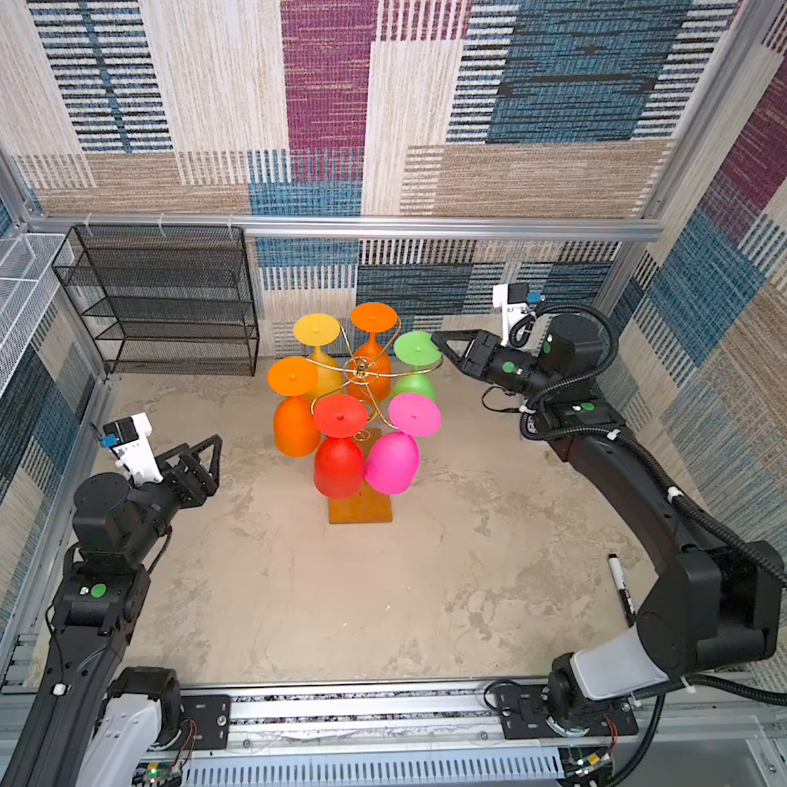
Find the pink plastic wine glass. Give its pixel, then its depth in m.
(391, 469), 0.784 m
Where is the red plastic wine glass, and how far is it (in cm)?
(339, 466), 75.8 cm
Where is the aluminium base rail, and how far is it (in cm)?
(419, 738), 74.1 cm
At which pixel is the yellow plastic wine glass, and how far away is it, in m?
(317, 330), 0.806 m
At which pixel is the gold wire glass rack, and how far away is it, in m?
(362, 507), 0.961 m
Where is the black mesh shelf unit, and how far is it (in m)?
(151, 300), 1.126 m
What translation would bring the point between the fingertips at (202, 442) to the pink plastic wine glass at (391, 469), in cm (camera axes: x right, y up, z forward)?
28.5, -4.7, 5.8
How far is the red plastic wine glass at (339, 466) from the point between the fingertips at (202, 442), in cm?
20.7
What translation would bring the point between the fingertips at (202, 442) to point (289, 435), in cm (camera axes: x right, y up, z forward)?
12.2, 0.5, 7.8
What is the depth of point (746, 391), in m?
0.780
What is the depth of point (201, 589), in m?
0.883
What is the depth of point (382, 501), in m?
0.965
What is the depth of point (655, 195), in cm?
93.8
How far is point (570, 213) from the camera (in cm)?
98.9
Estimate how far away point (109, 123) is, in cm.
83.1
